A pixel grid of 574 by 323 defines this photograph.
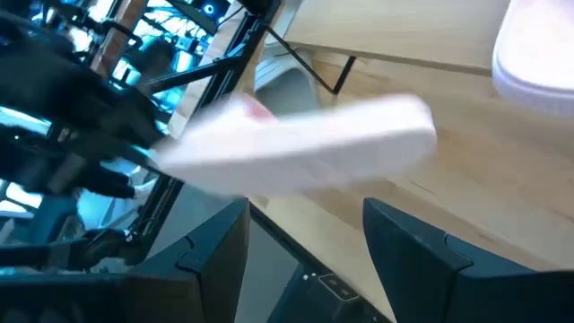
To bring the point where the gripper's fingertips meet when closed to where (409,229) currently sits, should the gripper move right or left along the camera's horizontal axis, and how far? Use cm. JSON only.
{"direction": "right", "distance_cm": 2.3}

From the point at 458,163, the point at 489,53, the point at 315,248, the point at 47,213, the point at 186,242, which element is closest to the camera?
the point at 186,242

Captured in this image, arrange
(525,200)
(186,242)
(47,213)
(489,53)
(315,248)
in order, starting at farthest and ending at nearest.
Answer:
(47,213) → (315,248) → (525,200) → (489,53) → (186,242)

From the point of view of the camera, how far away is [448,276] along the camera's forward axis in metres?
0.06

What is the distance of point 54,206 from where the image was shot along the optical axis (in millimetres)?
2019

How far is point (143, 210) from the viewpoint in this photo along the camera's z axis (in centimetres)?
67.1

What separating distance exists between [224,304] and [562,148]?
0.35m

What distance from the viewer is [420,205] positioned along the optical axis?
0.34 m

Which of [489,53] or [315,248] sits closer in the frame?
[489,53]

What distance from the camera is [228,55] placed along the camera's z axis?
0.61 m

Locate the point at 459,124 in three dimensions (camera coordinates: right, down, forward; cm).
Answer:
(20.5, -4.1, 34.1)

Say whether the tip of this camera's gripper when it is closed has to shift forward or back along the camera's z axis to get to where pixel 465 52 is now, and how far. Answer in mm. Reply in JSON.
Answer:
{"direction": "forward", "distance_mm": 110}

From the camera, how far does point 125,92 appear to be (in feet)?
0.86

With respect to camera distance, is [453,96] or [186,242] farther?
[453,96]

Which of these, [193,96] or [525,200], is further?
[193,96]

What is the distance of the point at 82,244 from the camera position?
0.56 meters

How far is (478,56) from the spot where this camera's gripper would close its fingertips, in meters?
0.19

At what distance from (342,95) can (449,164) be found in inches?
7.42

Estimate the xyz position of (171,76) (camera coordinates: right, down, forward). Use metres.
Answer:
(-0.212, -0.154, 0.541)

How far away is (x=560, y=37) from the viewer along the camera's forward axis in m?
0.16

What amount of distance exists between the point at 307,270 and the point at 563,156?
0.31 meters

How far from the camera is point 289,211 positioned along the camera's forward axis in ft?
1.49

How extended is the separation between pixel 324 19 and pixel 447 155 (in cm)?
21.1

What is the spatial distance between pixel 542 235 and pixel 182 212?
58.2cm

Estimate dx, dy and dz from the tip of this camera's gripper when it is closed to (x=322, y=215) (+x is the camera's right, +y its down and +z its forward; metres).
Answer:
(0.042, 0.062, 0.306)

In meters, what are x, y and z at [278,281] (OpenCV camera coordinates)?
(-0.010, 0.175, 0.419)

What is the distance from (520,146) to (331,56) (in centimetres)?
29.8
